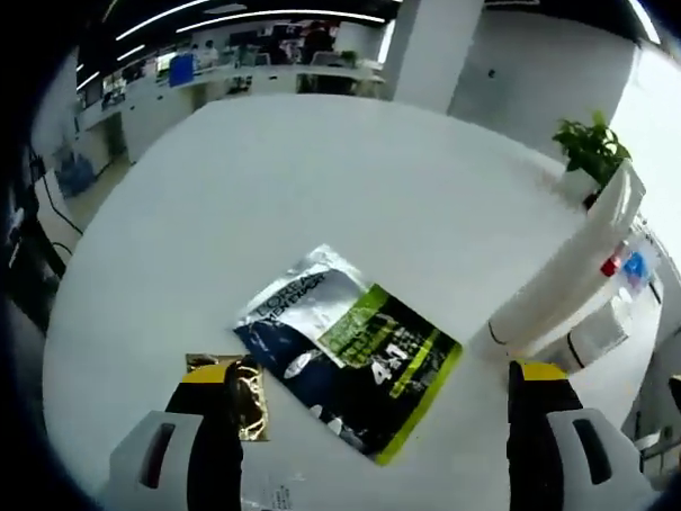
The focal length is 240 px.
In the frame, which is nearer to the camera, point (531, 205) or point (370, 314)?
point (370, 314)

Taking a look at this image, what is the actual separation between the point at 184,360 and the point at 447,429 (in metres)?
0.206

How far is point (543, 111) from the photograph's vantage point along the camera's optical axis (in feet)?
4.602

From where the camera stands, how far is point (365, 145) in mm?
428

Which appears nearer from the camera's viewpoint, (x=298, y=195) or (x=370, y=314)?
(x=370, y=314)

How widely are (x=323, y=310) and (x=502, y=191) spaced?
439 mm

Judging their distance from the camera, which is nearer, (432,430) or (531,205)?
(432,430)

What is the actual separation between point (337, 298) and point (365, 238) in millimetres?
82

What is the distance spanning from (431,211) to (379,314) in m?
0.181

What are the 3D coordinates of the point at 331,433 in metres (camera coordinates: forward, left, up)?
(0.125, 0.010, -0.117)

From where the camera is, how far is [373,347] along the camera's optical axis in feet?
0.554

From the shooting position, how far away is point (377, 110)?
662 mm

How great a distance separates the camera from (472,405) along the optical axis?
0.139 m

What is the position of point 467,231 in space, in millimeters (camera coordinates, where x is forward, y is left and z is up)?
(283, -167, 33)

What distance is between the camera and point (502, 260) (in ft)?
0.832

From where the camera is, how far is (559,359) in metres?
0.094

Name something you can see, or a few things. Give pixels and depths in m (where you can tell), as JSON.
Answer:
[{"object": "white table", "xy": [323, 178], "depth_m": 0.324}, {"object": "gold sachet", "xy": [239, 380]}, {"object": "green-and-black sachet", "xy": [349, 347], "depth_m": 0.168}]

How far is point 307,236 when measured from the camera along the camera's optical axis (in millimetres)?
243
